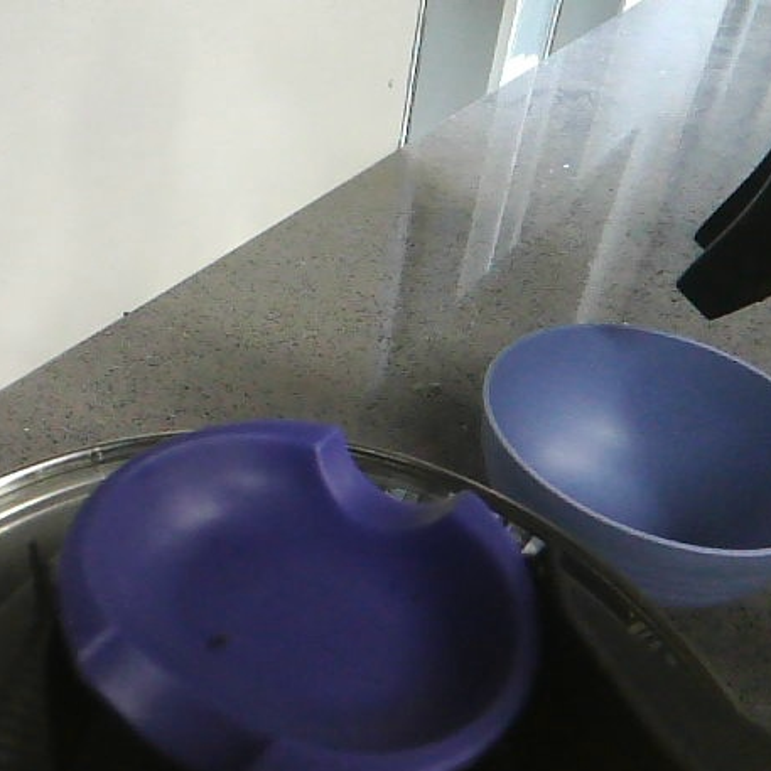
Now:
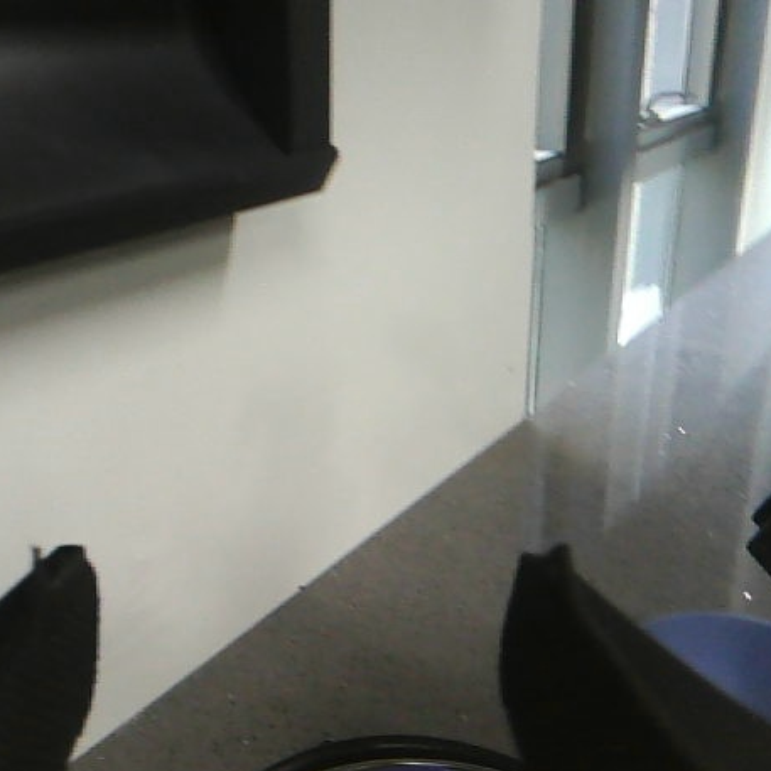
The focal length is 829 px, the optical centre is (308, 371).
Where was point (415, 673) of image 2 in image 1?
[258, 403]
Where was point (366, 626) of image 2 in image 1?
[203, 355]
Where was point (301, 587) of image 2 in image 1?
[125, 313]
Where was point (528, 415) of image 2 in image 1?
[402, 147]
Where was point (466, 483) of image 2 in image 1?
[329, 211]
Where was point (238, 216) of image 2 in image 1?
out of view
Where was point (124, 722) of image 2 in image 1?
out of view
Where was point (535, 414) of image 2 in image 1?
[409, 146]
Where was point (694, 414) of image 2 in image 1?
[580, 151]
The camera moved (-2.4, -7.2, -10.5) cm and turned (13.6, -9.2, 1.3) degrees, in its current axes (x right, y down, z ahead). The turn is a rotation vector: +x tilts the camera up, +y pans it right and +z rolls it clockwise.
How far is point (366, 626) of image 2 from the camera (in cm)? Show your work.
In image 1: (203, 355)
Lens distortion: small
Corrected for the turn = (203, 355) rotated by (-13.6, 9.2, -1.3) degrees = (338, 555)
Parallax in y = 555 - 626 = -71 px
Pixels from centre = 555 - 371 = 184 px
Depth = (focal length * move down - pixels from centre * move ahead) / parallax = (829 * (-7.2) - 184 * (-10.5)) / (-71) = (-5968.8 - (-1932)) / (-71) = -4036.8 / (-71) = 56.9 cm
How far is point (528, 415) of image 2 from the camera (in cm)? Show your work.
In image 1: (402, 147)
Lens distortion: small
Corrected for the turn = (402, 147) rotated by (-13.6, 9.2, -1.3) degrees = (532, 342)
Parallax in y = 342 - 415 = -73 px
Pixels from centre = 342 - 371 = -29 px
Depth = (focal length * move down - pixels from centre * move ahead) / parallax = (829 * (-7.2) - (-29) * (-10.5)) / (-73) = (-5968.8 - 304.5) / (-73) = -6273.3 / (-73) = 85.9 cm
